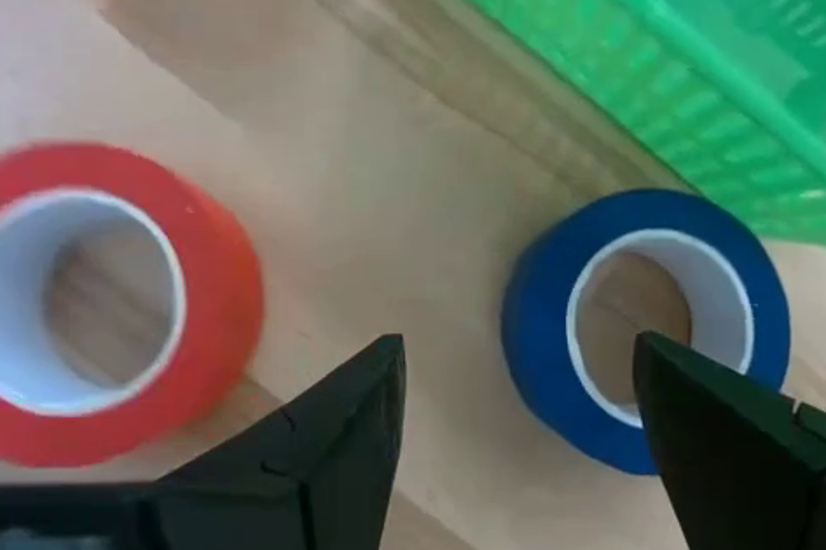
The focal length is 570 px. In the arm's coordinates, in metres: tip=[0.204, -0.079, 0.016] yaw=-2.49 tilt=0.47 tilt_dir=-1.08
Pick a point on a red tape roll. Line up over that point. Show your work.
Red tape roll: pixel (6, 395)
Going straight down, the gripper lands at: (519, 361)
Offset right in the picture ~ -0.096 m
Offset up in the picture ~ -0.006 m
Picture right, in the arm's axes = (cos(yaw), sin(yaw)) = (cos(-2.49), sin(-2.49)) = (-0.795, -0.606)
Picture up, in the arm's axes = (-sin(yaw), cos(yaw)) = (0.606, -0.795)
Move = offset right * picture right + offset up * picture up = -0.096 * (-0.795, -0.606) + (-0.006) * (0.606, -0.795) = (0.073, 0.063) m
Target = tip + move = (0.204, -0.079) + (0.073, 0.063) = (0.277, -0.016) m
Length of the move = sqrt(0.073**2 + 0.063**2) = 0.096 m
Already lined up (within 0.02 m)? 0.096 >= 0.02, so no
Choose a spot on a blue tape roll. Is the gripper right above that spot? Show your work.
Blue tape roll: pixel (659, 224)
Going straight down, the gripper lands at: (519, 361)
Offset right in the picture ~ 0.032 m
Offset up in the picture ~ 0.031 m
Picture right, in the arm's axes = (cos(yaw), sin(yaw)) = (cos(-2.49), sin(-2.49)) = (-0.795, -0.606)
Picture up, in the arm's axes = (-sin(yaw), cos(yaw)) = (0.606, -0.795)
Move = offset right * picture right + offset up * picture up = 0.032 * (-0.795, -0.606) + 0.031 * (0.606, -0.795) = (-0.007, -0.044) m
Target = tip + move = (0.204, -0.079) + (-0.007, -0.044) = (0.197, -0.123) m
Length of the move = sqrt((-0.007)**2 + (-0.044)**2) = 0.045 m
Lined up (within 0.02 m)? 0.045 >= 0.02, so no
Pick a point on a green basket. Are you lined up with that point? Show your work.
Green basket: pixel (821, 79)
Going straight down, the gripper lands at: (519, 361)
Offset right in the picture ~ 0.088 m
Offset up in the picture ~ 0.076 m
Picture right, in the arm's axes = (cos(yaw), sin(yaw)) = (cos(-2.49), sin(-2.49)) = (-0.795, -0.606)
Picture up, in the arm's axes = (-sin(yaw), cos(yaw)) = (0.606, -0.795)
Move = offset right * picture right + offset up * picture up = 0.088 * (-0.795, -0.606) + 0.076 * (0.606, -0.795) = (-0.024, -0.114) m
Target = tip + move = (0.204, -0.079) + (-0.024, -0.114) = (0.180, -0.193) m
Length of the move = sqrt((-0.024)**2 + (-0.114)**2) = 0.116 m
Lined up (within 0.02 m)? 0.116 >= 0.02, so no
